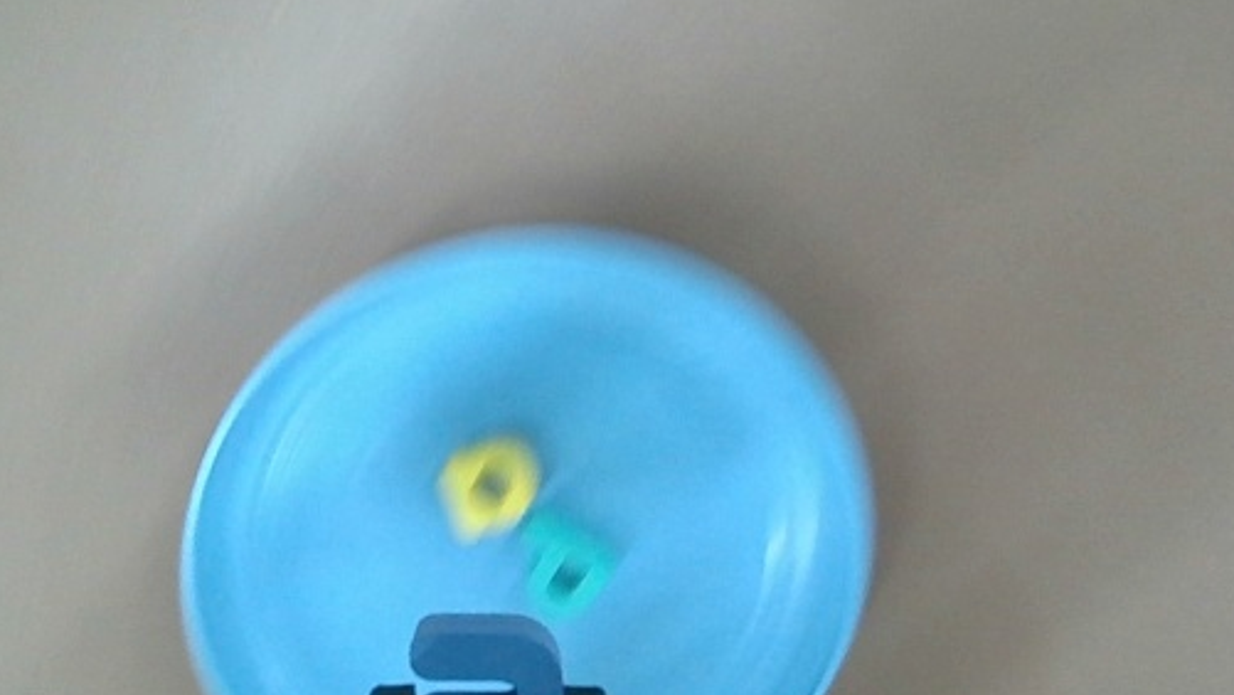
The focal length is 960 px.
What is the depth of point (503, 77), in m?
0.263
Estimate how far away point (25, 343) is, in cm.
26.9
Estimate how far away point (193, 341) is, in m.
0.274
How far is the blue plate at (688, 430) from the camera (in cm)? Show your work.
Actual span ~ 19.2 cm
Opposite edges: (194, 491), (870, 530)
Apparent span = sqrt((870 - 194)**2 + (530 - 491)**2) = 677 px
Distance from the camera = focal length * actual span / apparent span = 960 * 19.2 / 677 = 27.2 cm
